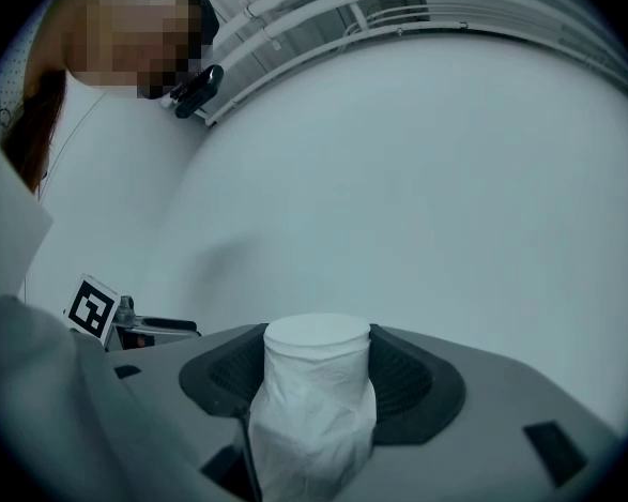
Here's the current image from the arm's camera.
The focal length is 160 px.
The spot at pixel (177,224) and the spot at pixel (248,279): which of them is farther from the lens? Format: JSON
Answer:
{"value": "spot at pixel (177,224)"}
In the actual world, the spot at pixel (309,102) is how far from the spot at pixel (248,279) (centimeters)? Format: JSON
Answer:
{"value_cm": 57.7}
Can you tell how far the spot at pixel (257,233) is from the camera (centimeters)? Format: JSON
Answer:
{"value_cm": 31.8}
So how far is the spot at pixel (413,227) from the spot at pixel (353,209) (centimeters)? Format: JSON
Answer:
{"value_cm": 9.0}
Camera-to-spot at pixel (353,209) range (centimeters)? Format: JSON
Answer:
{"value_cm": 23.5}
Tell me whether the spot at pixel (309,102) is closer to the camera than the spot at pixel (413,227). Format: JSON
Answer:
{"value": false}
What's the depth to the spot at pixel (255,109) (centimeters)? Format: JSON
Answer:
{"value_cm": 66.4}
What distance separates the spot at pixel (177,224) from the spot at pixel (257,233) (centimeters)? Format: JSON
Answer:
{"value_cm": 60.1}
